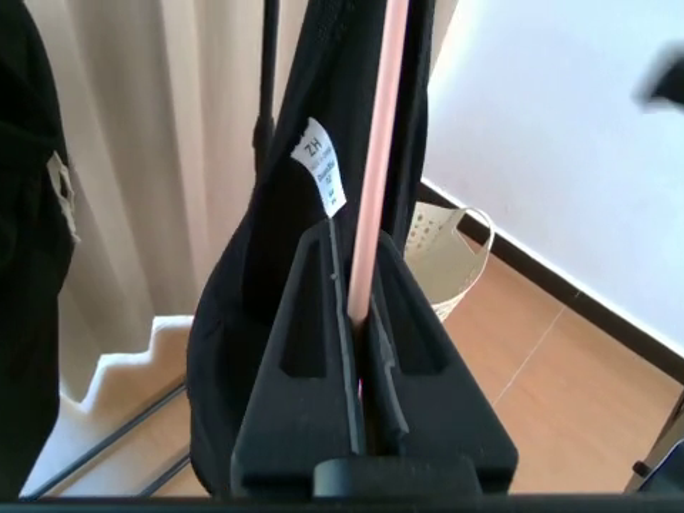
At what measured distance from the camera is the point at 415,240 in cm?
148.8

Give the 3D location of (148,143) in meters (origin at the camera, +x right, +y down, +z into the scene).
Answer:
(-0.371, -0.218, 0.877)

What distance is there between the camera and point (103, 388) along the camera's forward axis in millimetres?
1196

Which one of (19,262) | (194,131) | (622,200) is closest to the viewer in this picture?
(19,262)

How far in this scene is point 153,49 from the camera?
744 millimetres

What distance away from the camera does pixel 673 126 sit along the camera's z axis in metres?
1.206

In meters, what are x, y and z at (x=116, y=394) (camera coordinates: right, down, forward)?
(-0.596, 0.364, 1.193)

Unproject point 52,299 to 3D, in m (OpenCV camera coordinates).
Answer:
(-0.336, 0.051, 0.520)

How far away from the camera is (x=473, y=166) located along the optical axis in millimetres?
1635

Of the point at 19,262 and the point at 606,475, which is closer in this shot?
the point at 19,262

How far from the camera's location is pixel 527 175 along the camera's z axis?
1521mm

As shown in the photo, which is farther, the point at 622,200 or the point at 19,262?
the point at 622,200

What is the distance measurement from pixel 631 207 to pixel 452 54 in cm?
69.1

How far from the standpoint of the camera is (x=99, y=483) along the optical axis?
3.433 ft

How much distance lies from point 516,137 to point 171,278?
43.64 inches

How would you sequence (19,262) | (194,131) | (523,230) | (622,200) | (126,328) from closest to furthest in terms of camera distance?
1. (19,262)
2. (194,131)
3. (126,328)
4. (622,200)
5. (523,230)

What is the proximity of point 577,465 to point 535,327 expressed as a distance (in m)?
0.430

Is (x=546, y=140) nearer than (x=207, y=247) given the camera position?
No

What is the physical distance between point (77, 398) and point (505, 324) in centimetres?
126.2

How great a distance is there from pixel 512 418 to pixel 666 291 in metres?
0.586

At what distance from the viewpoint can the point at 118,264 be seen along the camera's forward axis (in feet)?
3.270

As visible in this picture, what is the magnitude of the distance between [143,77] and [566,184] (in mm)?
1222

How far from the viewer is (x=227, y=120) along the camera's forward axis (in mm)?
1014
